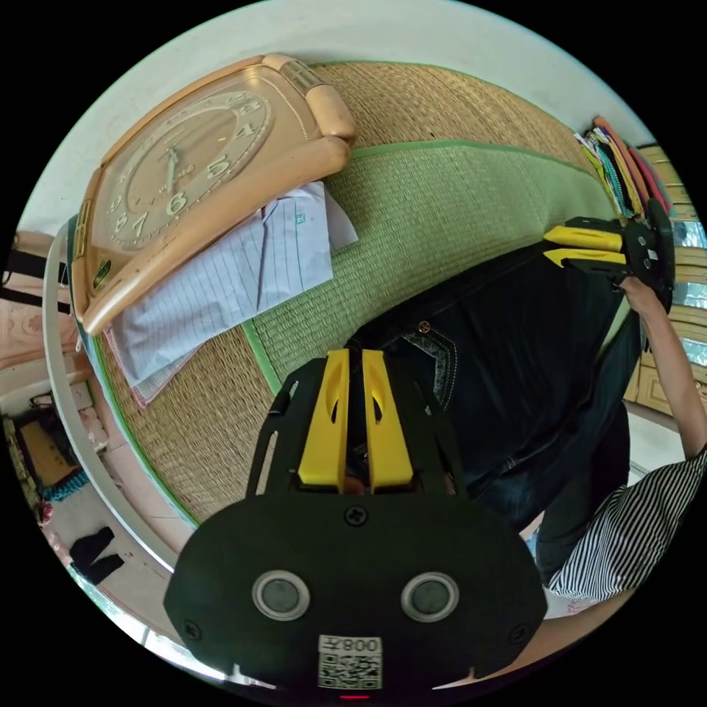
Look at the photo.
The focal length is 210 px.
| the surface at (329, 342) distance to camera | 8 inches |
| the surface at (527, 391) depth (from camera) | 9 inches |
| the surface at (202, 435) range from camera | 8 inches |
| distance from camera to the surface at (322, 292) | 8 inches |
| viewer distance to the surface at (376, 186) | 7 inches |
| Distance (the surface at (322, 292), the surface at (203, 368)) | 6 inches |
